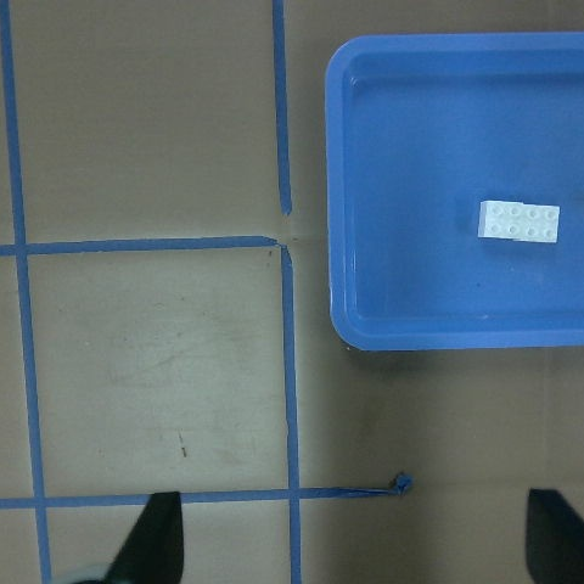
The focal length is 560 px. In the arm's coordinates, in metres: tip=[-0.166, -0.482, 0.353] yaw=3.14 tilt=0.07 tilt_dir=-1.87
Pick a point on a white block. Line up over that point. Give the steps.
White block: at (506, 219)
Spot straight below the gripper: (322, 338)
Error right in the picture ≈ 0.162 m
Error up in the picture ≈ 0.103 m
Picture right, in the arm's axes = (cos(yaw), sin(yaw)) = (cos(3.14), sin(3.14)) = (-1.000, 0.002)
Picture up, in the arm's axes = (-sin(yaw), cos(yaw)) = (-0.002, -1.000)
Move = error right · picture right + error up · picture up = 0.162 · (-1.000, 0.002) + 0.103 · (-0.002, -1.000) = (-0.162, -0.103) m
New position = tip + move = (-0.166, -0.482) + (-0.162, -0.103) = (-0.328, -0.585) m
Distance to move = √((-0.162)² + (-0.103)²) = 0.192 m
Already lined up (within 0.02 m)? 0.192 ≥ 0.02, so no
